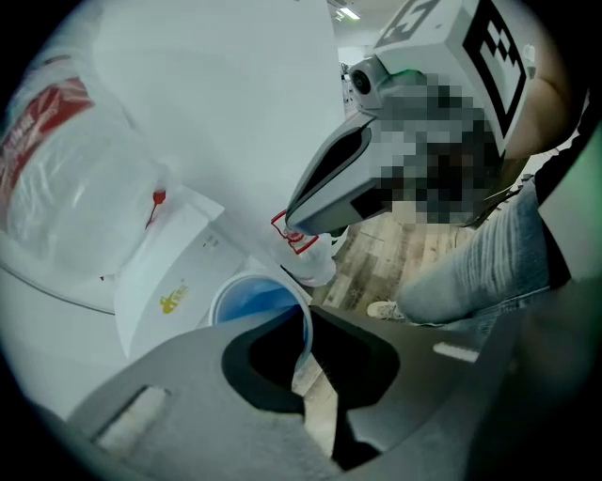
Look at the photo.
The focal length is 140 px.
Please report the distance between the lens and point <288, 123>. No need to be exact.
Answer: 52 cm
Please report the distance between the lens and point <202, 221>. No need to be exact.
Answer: 17 cm
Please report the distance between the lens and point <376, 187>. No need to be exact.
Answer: 6 cm
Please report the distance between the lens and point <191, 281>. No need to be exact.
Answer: 17 cm
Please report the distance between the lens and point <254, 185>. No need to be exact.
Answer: 52 cm
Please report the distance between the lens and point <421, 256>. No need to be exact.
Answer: 84 cm
